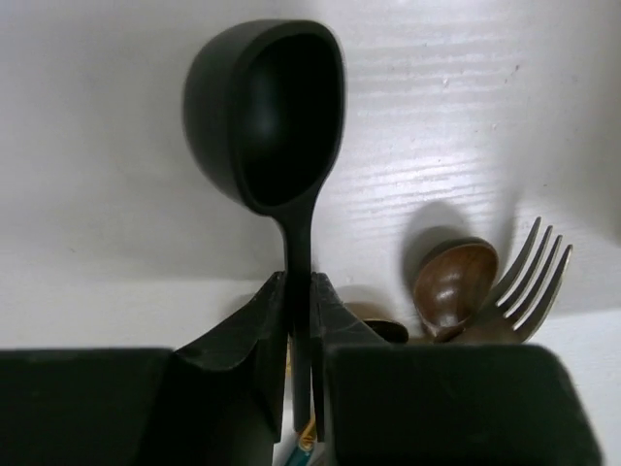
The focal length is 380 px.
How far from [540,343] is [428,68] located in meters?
0.148

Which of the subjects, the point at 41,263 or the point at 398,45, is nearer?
the point at 398,45

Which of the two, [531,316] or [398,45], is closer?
[398,45]

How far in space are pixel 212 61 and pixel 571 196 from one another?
138 mm

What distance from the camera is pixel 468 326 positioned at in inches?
6.38

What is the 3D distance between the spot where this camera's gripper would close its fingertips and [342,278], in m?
0.019

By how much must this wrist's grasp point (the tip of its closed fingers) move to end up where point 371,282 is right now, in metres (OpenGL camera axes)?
(0.030, -0.002, -0.010)

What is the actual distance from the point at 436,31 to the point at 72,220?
0.137m

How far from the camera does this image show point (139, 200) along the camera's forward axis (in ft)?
0.435

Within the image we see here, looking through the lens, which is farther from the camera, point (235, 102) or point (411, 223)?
point (411, 223)

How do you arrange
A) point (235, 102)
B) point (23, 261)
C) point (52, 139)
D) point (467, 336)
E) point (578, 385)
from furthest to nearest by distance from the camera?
point (578, 385)
point (467, 336)
point (23, 261)
point (52, 139)
point (235, 102)

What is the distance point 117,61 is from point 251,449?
109 mm

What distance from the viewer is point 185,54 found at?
0.361ft

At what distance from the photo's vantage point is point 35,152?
121 mm

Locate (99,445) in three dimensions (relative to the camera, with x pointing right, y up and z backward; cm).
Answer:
(-1.6, -1.6, -2.9)

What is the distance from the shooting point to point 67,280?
0.147 metres

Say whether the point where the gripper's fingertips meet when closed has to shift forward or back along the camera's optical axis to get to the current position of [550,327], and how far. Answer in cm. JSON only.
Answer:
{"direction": "forward", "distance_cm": 3.3}

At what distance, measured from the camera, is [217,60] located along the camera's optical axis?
100 mm

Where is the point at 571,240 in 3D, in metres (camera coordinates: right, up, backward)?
(0.107, -0.001, -0.156)

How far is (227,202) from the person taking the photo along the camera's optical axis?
136 mm

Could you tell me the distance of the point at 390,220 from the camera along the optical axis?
145 millimetres

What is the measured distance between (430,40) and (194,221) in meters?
0.098

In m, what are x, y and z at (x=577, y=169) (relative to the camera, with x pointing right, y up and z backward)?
(0.098, 0.026, -0.139)

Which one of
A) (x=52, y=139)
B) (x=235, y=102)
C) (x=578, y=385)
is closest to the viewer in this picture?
(x=235, y=102)

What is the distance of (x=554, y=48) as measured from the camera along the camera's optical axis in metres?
0.117

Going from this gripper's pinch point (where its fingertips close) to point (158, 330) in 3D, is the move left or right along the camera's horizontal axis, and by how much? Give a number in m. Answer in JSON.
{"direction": "left", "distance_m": 0.061}

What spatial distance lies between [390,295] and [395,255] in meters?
0.021
